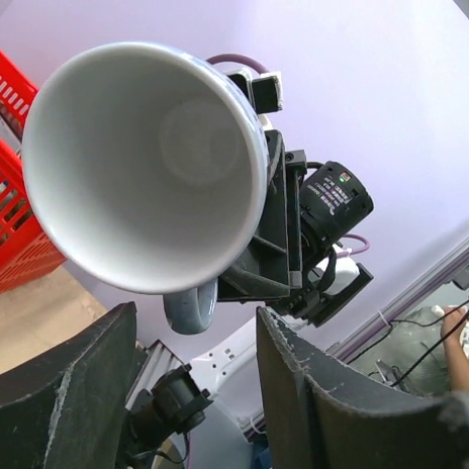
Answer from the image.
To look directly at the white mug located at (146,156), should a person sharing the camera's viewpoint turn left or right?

Left

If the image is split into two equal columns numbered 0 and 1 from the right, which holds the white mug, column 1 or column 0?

Column 1

